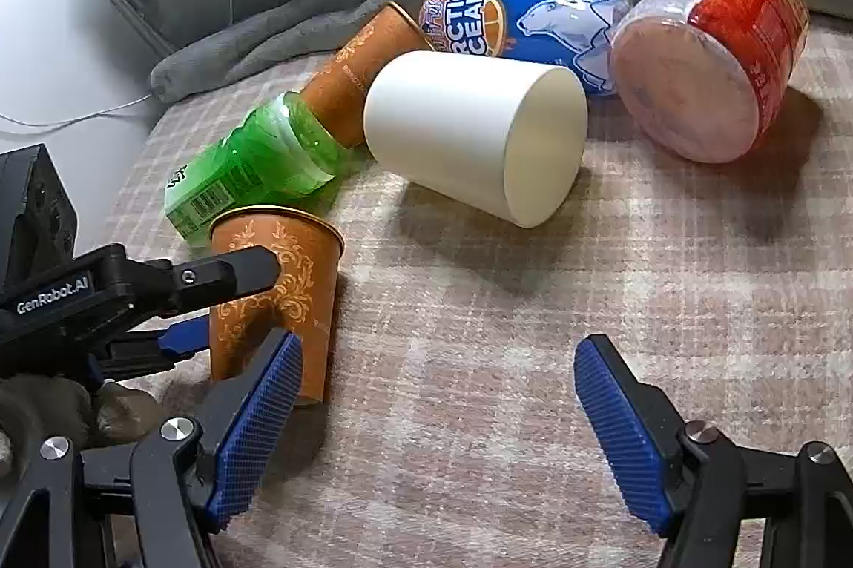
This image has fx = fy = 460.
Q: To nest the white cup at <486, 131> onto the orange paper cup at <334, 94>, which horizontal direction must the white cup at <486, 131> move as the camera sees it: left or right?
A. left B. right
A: A
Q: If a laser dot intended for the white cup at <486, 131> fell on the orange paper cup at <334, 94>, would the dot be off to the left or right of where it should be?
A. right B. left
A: B
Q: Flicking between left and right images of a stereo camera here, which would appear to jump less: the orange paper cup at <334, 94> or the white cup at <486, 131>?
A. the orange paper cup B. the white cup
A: A
